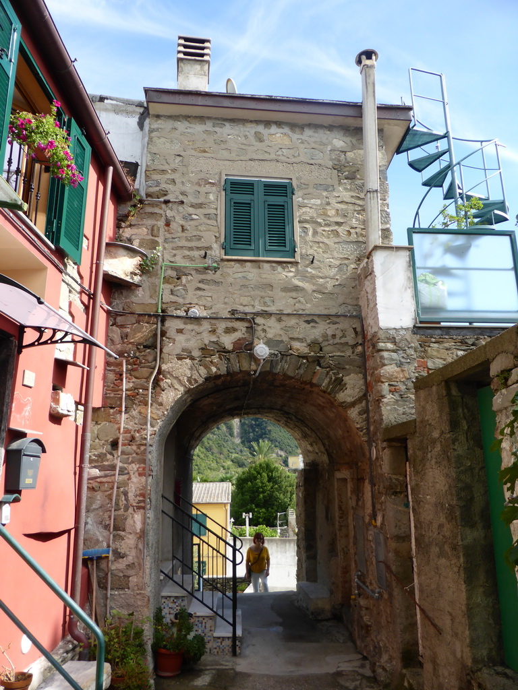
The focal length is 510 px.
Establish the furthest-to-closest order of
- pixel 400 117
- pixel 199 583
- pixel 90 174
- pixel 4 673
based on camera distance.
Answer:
pixel 199 583
pixel 400 117
pixel 90 174
pixel 4 673

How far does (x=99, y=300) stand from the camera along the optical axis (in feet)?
17.3

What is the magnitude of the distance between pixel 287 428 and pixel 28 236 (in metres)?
7.27

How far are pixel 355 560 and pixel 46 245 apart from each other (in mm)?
5502

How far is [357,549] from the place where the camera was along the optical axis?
6625 mm

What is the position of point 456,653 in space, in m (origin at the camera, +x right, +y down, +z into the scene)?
(1.45, 2.27, 3.75)

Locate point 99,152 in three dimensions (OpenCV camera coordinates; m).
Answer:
(-1.71, -2.06, 5.45)

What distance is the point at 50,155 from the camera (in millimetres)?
4047

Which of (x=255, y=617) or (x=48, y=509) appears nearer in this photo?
(x=48, y=509)

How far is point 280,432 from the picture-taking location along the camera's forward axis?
54688 millimetres

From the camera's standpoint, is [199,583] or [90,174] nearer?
[90,174]

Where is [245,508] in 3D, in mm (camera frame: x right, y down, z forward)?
(-797, 9427, 29391)

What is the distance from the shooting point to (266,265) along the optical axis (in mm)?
6242

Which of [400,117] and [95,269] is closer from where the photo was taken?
[95,269]

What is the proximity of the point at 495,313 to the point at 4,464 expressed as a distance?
514cm

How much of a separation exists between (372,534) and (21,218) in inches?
188

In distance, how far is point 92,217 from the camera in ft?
17.6

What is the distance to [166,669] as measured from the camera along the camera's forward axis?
17.7ft

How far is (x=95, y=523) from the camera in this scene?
5270 millimetres

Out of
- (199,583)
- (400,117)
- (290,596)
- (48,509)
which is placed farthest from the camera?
(290,596)

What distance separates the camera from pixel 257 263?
20.5ft

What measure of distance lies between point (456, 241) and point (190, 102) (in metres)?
3.77

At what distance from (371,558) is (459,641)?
2.11 meters
